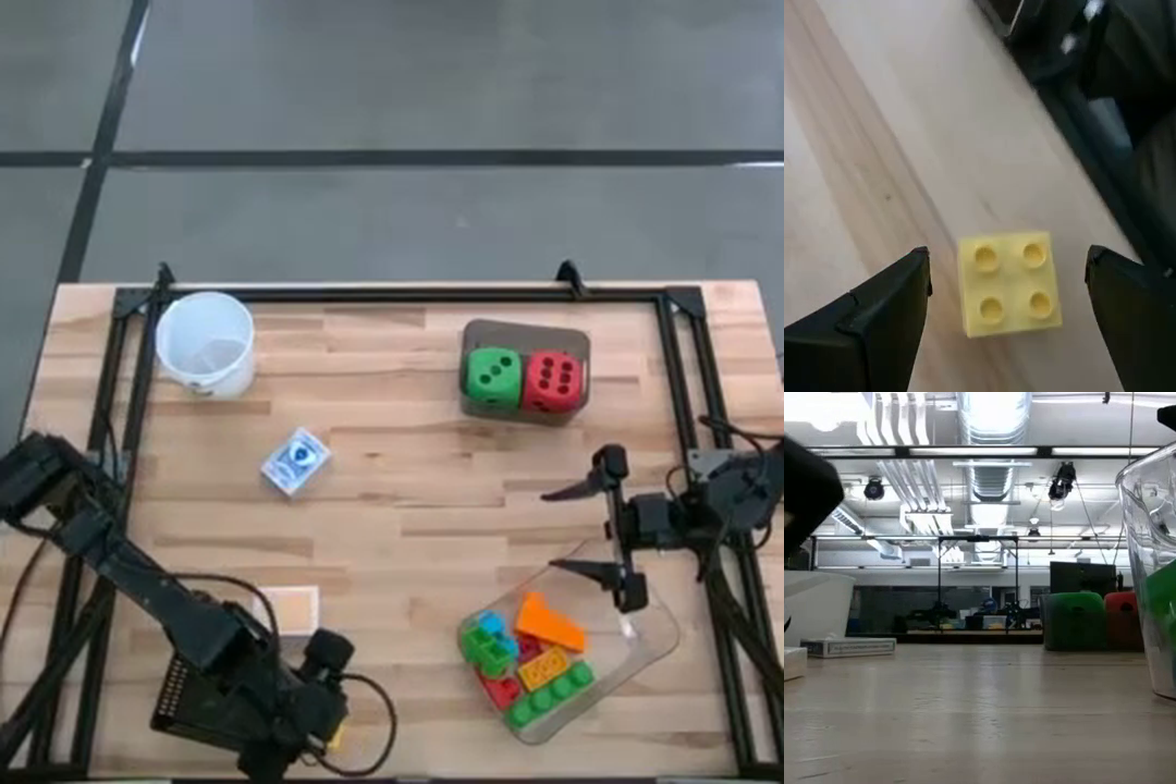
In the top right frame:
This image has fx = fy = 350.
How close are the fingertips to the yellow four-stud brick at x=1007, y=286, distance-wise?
0.5 in
